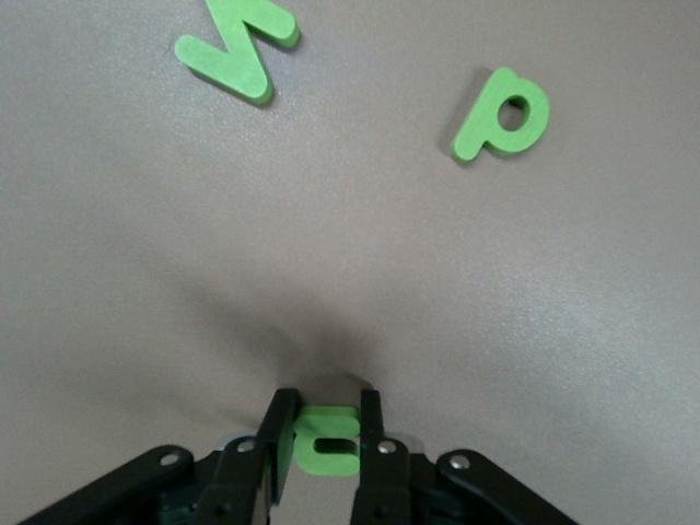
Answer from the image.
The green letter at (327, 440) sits 6.2 inches from the camera.
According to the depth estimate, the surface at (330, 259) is 6.0 inches from the camera.
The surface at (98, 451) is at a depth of 6.3 inches.
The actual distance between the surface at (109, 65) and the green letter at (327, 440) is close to 6.0 inches.
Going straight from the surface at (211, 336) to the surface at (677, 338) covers 6.9 inches.
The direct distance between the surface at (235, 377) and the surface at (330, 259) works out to 2.2 inches.
